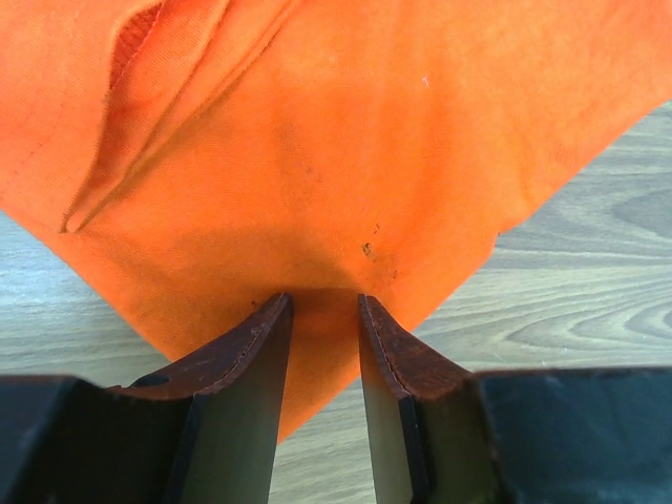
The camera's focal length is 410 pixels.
From the surface at (143, 69) to the surface at (348, 322) it is 10.6 centimetres.
The Euclidean distance from the surface at (169, 329) to the surface at (153, 305) measures 1.0 centimetres.
Taking depth into account, the surface at (92, 251) and the surface at (309, 306) are 7.2 centimetres apart.
Between the surface at (153, 305) and the surface at (309, 306), the one that comes first in depth is the surface at (153, 305).
From the viewpoint of this photo, the surface at (314, 382) is 16.0 centimetres away.
The distance from the camera to the surface at (143, 69) comes out to 10.7 centimetres.
